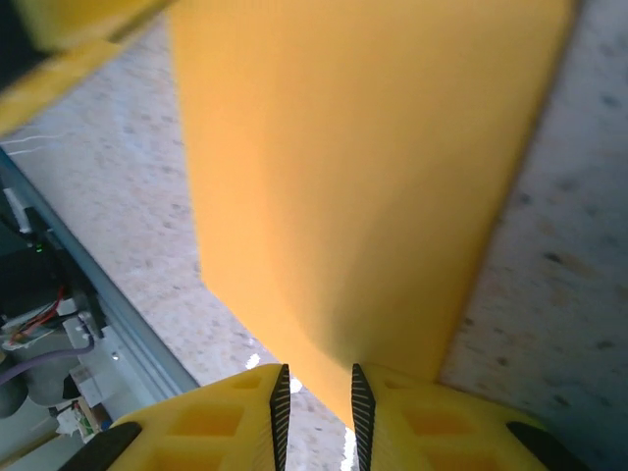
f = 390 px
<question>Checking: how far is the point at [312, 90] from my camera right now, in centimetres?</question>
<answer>Approximately 7.4 centimetres</answer>
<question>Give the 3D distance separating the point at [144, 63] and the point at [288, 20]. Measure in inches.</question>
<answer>Approximately 2.8 inches</answer>
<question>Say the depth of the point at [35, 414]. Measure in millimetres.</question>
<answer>Approximately 2088 millimetres</answer>
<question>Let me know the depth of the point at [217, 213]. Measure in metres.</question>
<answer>Approximately 0.122 metres</answer>
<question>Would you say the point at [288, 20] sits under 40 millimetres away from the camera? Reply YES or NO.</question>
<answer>NO</answer>
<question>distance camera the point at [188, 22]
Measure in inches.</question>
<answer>Approximately 3.8 inches</answer>
